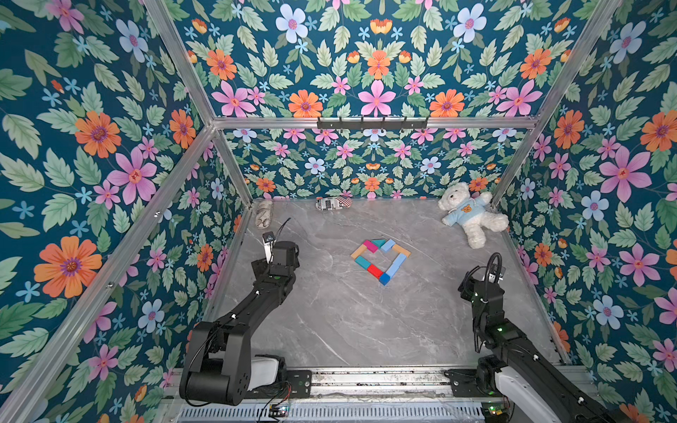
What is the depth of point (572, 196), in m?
0.824
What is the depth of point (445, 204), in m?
1.152
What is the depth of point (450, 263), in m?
1.005
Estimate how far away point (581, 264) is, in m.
0.797
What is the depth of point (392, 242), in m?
1.055
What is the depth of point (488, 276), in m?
0.602
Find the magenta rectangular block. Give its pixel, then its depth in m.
(371, 246), 1.050 m
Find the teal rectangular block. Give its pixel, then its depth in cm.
(361, 260), 101.7 cm
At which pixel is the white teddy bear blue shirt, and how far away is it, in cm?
(466, 209), 107.7 cm
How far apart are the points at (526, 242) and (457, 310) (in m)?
0.433
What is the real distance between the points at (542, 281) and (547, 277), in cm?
3.0
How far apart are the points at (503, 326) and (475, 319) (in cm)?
7.2
